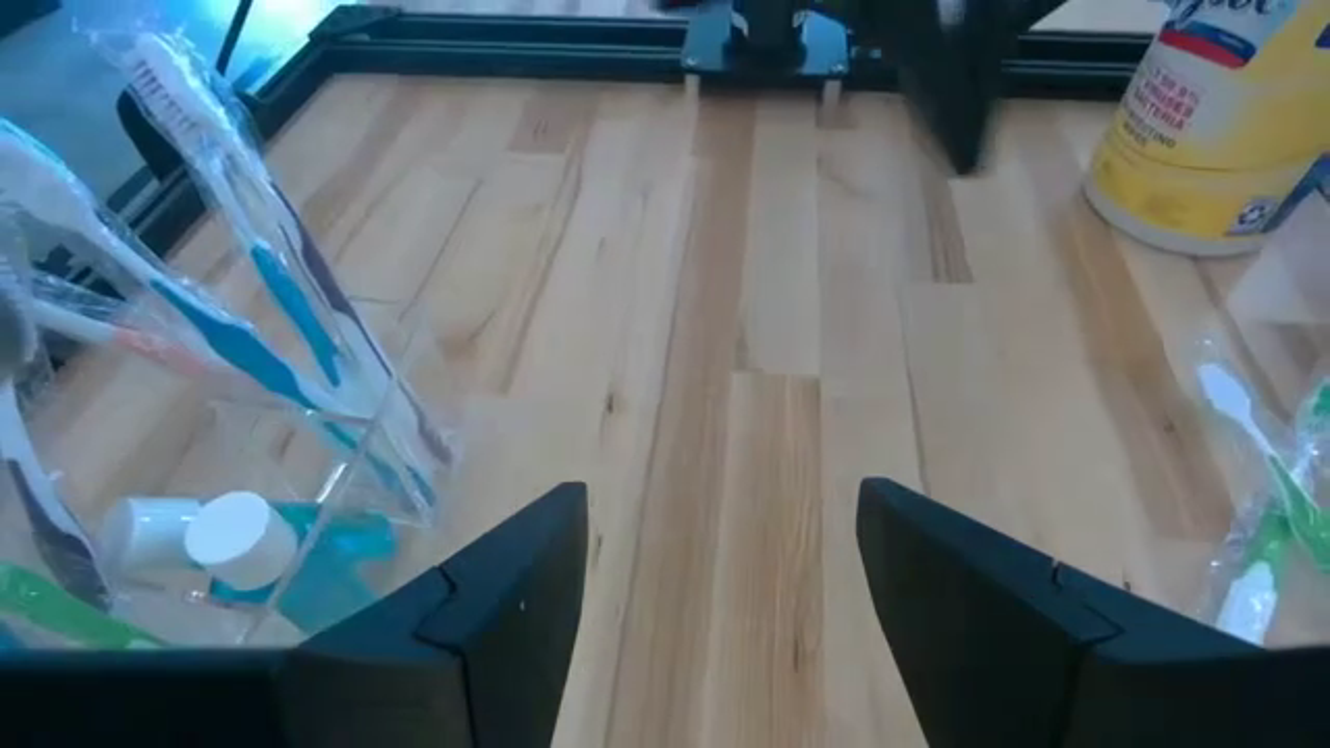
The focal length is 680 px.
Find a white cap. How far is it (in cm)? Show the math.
Location: (242, 543)
Opposite edges: (201, 508), (284, 572)
Apparent size = √((284 − 201)² + (572 − 508)²) = 105 px
Actual size ≈ 3.0 cm
Distance = focal length × actual size ÷ apparent size = 680 × 3.0 ÷ 105 = 19.4 cm
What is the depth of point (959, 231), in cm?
41.2
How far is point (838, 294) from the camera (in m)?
0.38
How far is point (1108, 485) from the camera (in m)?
0.30
